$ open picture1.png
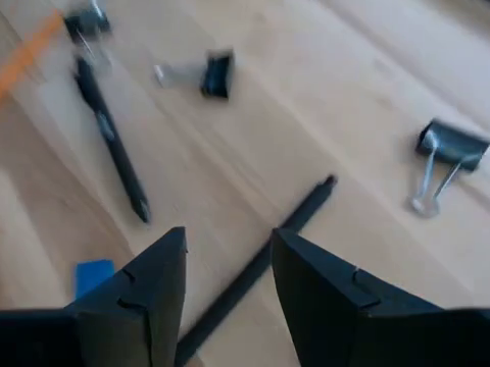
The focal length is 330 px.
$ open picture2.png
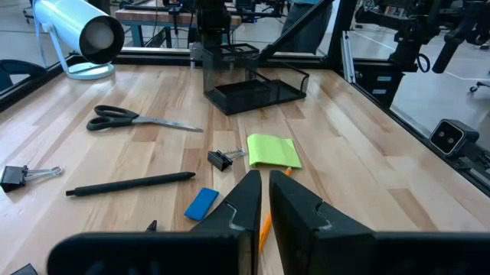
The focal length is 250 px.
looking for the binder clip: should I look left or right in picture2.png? left
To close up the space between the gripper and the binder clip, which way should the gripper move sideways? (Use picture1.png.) right
